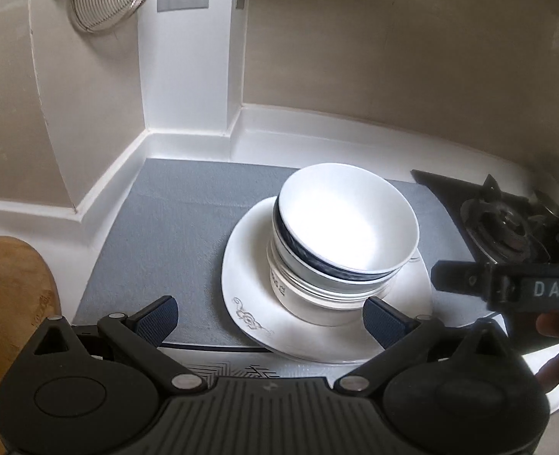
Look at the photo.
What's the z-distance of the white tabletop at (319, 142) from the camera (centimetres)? 57.8
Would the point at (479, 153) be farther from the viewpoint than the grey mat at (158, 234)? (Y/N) Y
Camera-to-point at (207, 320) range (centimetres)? 26.8
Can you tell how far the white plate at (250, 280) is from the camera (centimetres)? 27.4
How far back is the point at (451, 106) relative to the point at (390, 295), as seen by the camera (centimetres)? 25.0
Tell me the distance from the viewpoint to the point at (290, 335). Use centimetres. 23.3
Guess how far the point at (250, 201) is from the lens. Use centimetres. 40.3
